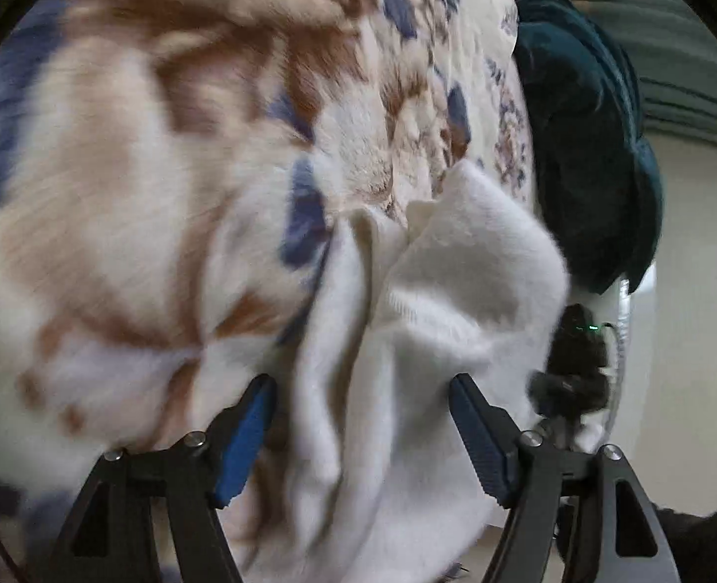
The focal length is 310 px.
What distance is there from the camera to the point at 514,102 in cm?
37.4

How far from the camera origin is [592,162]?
0.464 meters

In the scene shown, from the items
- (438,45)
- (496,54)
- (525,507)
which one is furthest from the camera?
(496,54)

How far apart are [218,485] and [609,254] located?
91.6cm

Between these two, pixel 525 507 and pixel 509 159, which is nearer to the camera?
pixel 525 507

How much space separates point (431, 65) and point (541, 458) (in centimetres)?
23.7

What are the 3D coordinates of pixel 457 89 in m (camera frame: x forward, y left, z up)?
(0.205, -0.083, 0.171)

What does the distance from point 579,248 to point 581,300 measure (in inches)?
7.43

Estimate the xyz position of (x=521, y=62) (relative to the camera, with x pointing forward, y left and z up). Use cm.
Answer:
(39.5, -31.1, 44.2)

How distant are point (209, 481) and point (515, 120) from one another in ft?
1.735

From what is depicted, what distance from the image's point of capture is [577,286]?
780 mm

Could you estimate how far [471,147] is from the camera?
9.31 inches

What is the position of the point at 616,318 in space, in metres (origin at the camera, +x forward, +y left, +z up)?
(0.678, -0.791, -0.082)

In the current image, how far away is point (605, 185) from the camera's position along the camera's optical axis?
477 mm

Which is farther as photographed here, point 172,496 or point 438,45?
point 438,45

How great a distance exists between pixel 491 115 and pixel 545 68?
33.0cm

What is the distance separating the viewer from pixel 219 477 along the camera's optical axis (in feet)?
0.211

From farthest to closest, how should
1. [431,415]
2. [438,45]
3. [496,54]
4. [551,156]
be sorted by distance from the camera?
[551,156]
[496,54]
[438,45]
[431,415]

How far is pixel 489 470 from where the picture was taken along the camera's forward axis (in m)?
0.077

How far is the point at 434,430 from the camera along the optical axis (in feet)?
0.400

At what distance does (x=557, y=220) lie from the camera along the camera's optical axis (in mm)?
656

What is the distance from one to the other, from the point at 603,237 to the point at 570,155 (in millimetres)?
255

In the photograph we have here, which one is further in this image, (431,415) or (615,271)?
(615,271)
